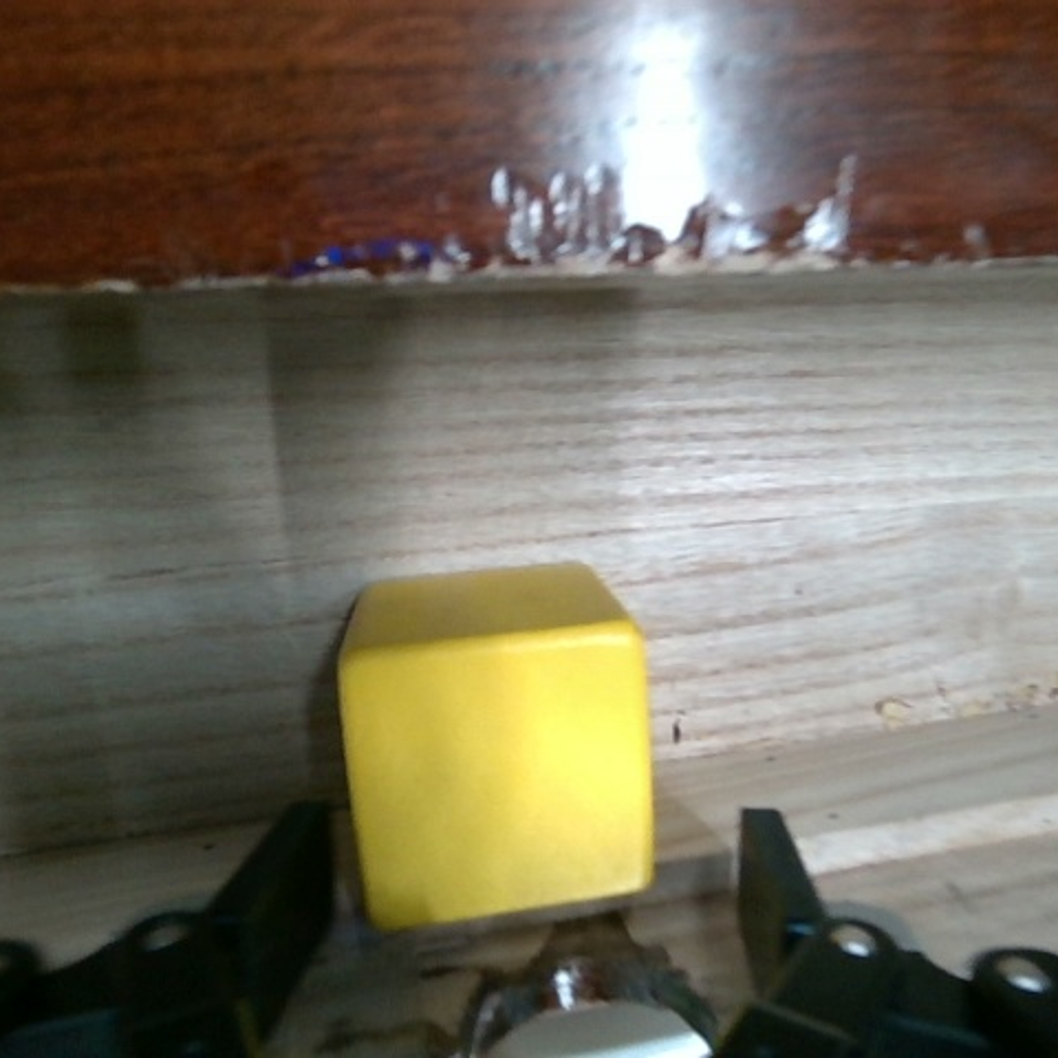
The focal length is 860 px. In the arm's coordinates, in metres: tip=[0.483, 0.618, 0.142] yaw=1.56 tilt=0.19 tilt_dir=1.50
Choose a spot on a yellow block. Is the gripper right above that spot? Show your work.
Yellow block: pixel (492, 688)
Going straight down, the gripper lands at: (542, 842)
Error right in the picture ≈ -0.009 m
Error up in the picture ≈ 0.038 m
Picture right, in the arm's axes = (cos(yaw), sin(yaw)) = (cos(1.56), sin(1.56)) = (0.011, 1.000)
Picture up, in the arm's axes = (-sin(yaw), cos(yaw)) = (-1.000, 0.011)
Move = error right * picture right + error up * picture up = -0.009 * (0.011, 1.000) + 0.038 * (-1.000, 0.011) = (-0.038, -0.009) m
Target = tip + move = (0.483, 0.618) + (-0.038, -0.009) = (0.445, 0.609) m
Length of the move = sqrt((-0.038)^2 + (-0.009)^2) = 0.039 m
Lined up (within 0.02 m)? 0.039 >= 0.02, so no
